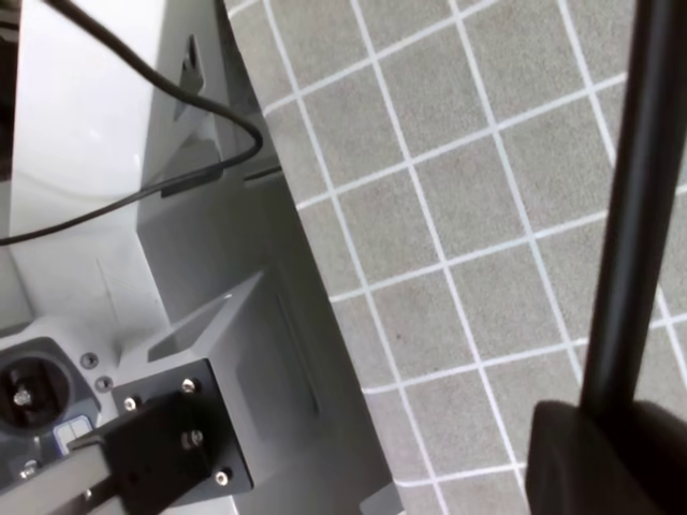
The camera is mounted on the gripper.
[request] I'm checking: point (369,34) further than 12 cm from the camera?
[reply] yes
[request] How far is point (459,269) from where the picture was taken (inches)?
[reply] About 8.8 in from the camera.
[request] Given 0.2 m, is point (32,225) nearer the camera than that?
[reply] no
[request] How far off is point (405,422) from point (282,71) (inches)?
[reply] Around 5.3 in.
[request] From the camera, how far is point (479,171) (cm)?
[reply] I'd estimate 21.5 cm.
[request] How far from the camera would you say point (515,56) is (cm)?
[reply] The depth is 20.4 cm.
